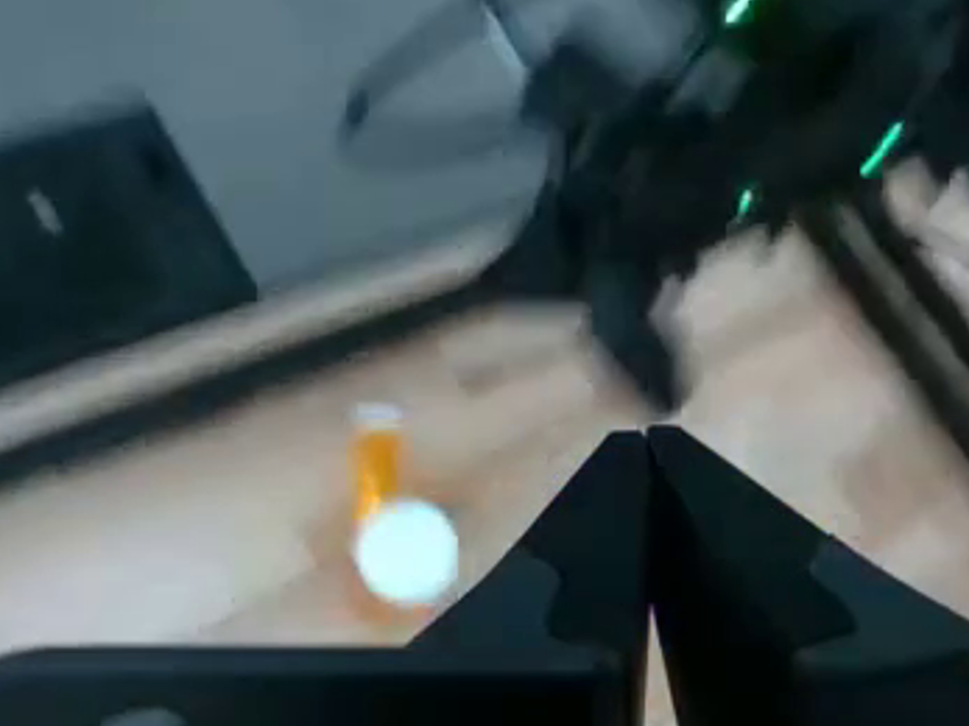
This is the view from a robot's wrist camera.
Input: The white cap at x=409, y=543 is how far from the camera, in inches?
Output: Around 17.1 in.
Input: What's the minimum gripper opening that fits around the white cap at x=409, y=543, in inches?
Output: I'd put it at 2.0 in.
